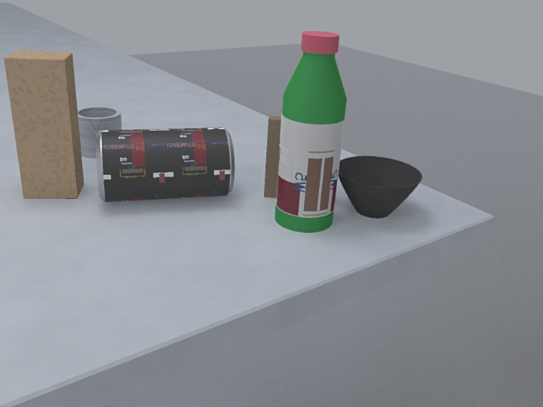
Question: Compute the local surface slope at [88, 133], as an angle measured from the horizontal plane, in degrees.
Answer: 90°

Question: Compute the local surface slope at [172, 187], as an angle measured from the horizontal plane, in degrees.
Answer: 70°

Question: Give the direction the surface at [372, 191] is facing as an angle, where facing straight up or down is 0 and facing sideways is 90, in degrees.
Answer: 65°

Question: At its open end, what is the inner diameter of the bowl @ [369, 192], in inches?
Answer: 3.1 inches

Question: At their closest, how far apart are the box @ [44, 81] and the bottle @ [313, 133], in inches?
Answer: 7.3 inches

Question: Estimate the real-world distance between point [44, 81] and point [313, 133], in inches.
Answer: 9.2 inches

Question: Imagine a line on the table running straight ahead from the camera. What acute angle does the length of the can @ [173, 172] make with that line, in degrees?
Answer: 74°

